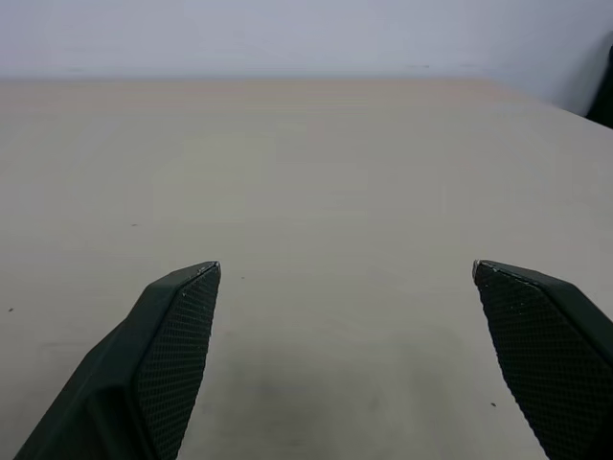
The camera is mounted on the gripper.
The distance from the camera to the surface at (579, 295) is 7 centimetres.
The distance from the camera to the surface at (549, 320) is 7 centimetres.
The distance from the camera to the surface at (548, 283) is 8 centimetres.
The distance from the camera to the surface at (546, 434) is 7 centimetres.
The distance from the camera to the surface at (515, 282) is 8 centimetres.
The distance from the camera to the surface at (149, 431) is 6 centimetres.
